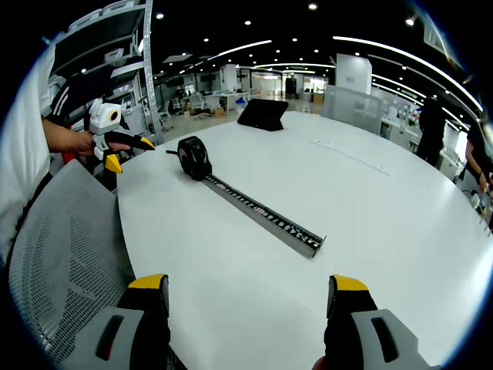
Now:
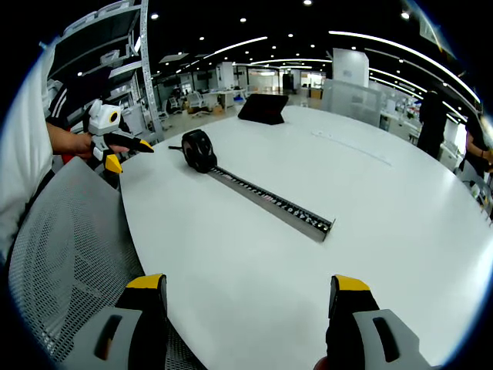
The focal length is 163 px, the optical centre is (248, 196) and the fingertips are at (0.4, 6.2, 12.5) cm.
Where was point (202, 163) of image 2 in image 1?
[197, 171]
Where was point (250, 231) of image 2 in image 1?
[240, 244]
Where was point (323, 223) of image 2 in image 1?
[313, 239]
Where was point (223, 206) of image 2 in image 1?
[215, 216]
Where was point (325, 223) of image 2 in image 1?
[316, 239]
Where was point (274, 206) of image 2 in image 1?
[265, 220]
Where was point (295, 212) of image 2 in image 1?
[286, 226]
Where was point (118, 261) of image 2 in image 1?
[112, 266]
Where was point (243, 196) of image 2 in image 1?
[235, 207]
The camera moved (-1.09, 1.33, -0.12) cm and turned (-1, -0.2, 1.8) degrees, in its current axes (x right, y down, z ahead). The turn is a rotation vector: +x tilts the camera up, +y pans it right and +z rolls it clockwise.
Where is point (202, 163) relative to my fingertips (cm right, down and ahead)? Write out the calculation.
In image 1: (197, 171)
Lens distortion: small
Corrected for the turn = (197, 171) rotated by (1, 0.2, -1.8) degrees = (197, 170)
Shift in y = 170 − 163 = 7 px, too small to triangulate
Depth by eye ≈ 31.9 cm
Right of the camera ≈ -9.3 cm
Down from the camera ≈ -6.6 cm
Offset = (right, down, depth) − fingertips = (-9.3, -6.6, 31.9) − (0.4, 6.2, 12.5) = (-9.7, -12.8, 19.4) cm
Between the fingers? no
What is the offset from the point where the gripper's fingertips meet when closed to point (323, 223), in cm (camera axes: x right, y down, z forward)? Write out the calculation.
In image 1: (313, 239)
Lens distortion: too large to triangulate
Depth by eye ≈ 19.0 cm
Right of the camera ≈ 9.4 cm
Down from the camera ≈ 3.4 cm
Offset = (right, down, depth) − fingertips = (9.4, 3.4, 19.0) − (0.4, 6.2, 12.5) = (9.0, -2.8, 6.5) cm
Between the fingers? no
